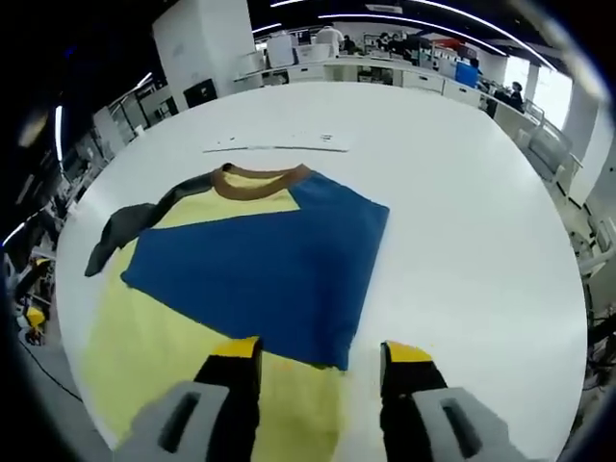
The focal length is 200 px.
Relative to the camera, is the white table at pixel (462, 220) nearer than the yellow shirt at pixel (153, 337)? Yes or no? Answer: No.
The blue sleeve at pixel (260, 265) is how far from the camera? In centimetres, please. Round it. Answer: The camera is 16 centimetres from the blue sleeve at pixel (260, 265).
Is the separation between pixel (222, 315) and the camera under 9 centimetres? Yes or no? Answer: No.
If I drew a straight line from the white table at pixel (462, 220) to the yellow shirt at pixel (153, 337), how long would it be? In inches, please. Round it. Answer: Estimated: 13 inches.
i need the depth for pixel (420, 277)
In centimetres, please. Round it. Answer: The camera is 15 centimetres from pixel (420, 277).
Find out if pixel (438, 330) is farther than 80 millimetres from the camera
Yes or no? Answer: Yes.
